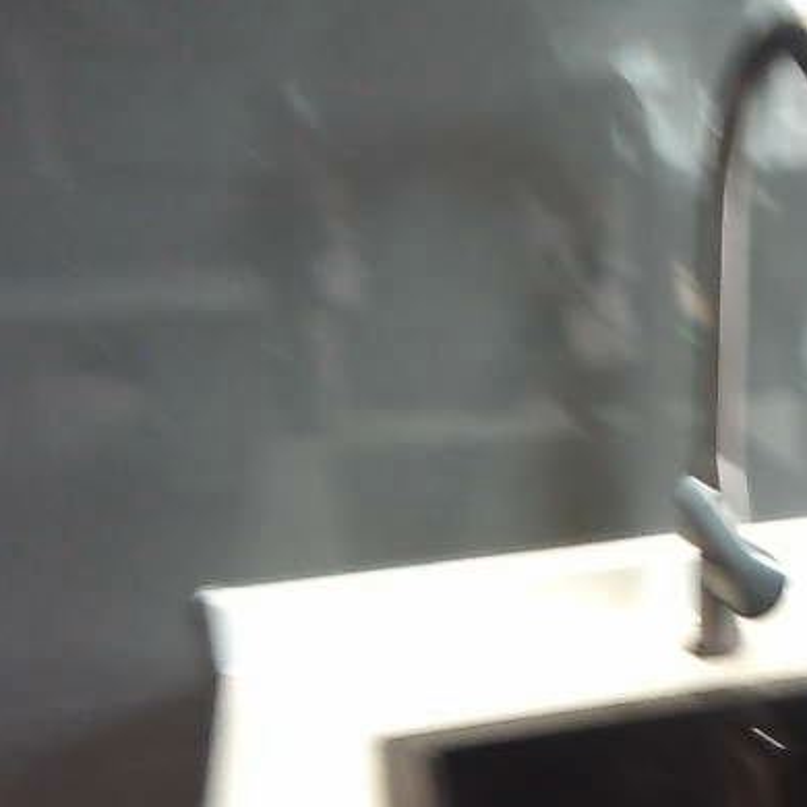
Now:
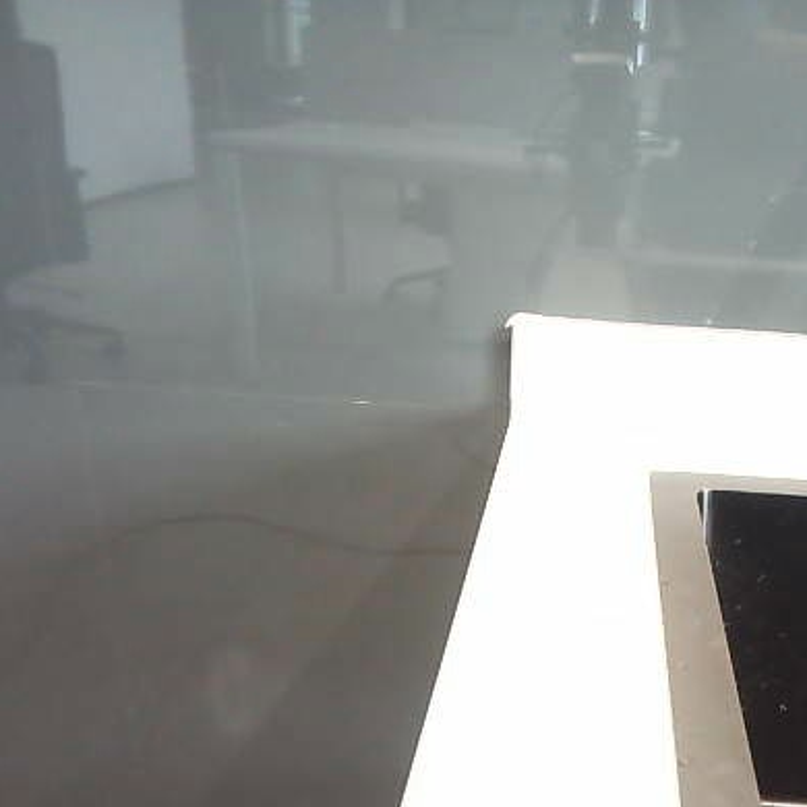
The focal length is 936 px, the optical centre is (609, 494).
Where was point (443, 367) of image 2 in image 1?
[135, 644]
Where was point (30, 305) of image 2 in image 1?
out of view
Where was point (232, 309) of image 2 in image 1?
out of view
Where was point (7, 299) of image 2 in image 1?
out of view
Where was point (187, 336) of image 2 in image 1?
out of view
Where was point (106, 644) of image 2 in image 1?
out of view
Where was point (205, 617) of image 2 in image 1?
out of view
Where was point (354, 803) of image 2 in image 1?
out of view
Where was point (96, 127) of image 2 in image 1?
out of view
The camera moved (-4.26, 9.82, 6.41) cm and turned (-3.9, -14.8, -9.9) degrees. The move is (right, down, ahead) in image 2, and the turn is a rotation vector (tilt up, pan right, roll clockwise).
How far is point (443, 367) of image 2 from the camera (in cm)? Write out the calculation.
Same point in image 1: (135, 644)
Lens distortion: small
Without the rotation = (135, 644) rotated by (3.9, 14.8, 9.9) degrees = (399, 513)
Disparity in y = 513 - 367 = 146 px
Pixels from centre = 513 - 494 = 19 px
Depth = (focal length * move down - pixels from centre * move ahead) / disparity = (936 * 9.82 - 19 * 6.41) / 146 = (9191.52 - 121.79) / 146 = 9069.73 / 146 = 62.1 cm
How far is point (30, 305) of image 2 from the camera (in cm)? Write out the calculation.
Same point in image 1: out of view, so can't triangulate
Estimated depth ≈ 60.8 cm
